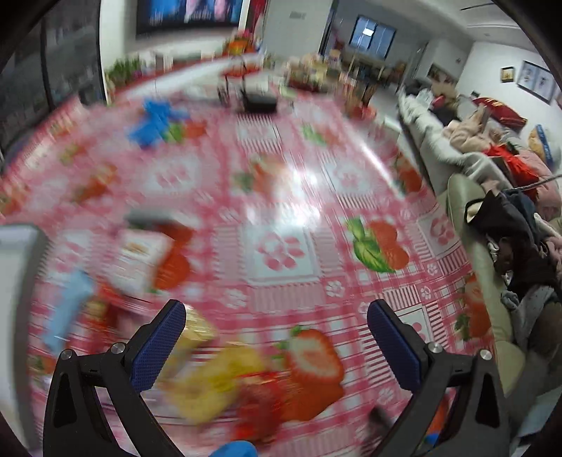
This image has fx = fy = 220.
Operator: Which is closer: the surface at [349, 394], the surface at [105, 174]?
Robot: the surface at [349, 394]
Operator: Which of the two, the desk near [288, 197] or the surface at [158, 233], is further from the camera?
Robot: the desk near [288, 197]
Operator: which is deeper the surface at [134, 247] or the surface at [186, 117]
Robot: the surface at [186, 117]
